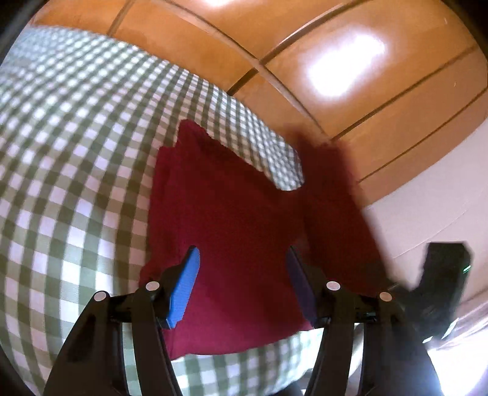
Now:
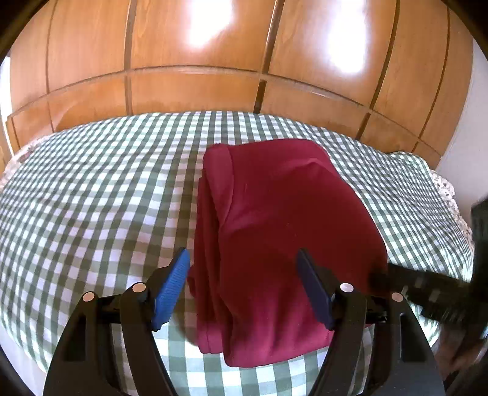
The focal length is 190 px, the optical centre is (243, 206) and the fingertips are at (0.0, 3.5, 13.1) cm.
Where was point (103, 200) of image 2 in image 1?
[43, 135]
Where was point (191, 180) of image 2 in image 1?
[148, 144]
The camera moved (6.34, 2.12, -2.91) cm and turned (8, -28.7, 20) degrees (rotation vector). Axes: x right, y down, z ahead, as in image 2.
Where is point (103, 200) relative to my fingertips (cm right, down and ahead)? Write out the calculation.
Match in image 1: (43, 135)
Lens distortion: too large to triangulate
Estimated depth ≈ 22.1 cm
Right of the camera ≈ -20.3 cm
Down from the camera ≈ -0.9 cm
Offset = (right, down, depth) - fingertips = (-20.3, -0.9, 22.1) - (0.0, 3.5, 13.1) = (-20.3, -4.4, 9.0) cm
Between the fingers? no
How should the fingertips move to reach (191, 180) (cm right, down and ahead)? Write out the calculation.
Match in image 1: (148, 144)
Lens distortion: too large to triangulate
Estimated depth ≈ 28.0 cm
Right of the camera ≈ -7.9 cm
Down from the camera ≈ -3.9 cm
Offset = (right, down, depth) - fingertips = (-7.9, -3.9, 28.0) - (0.0, 3.5, 13.1) = (-7.9, -7.4, 14.9) cm
Between the fingers? no
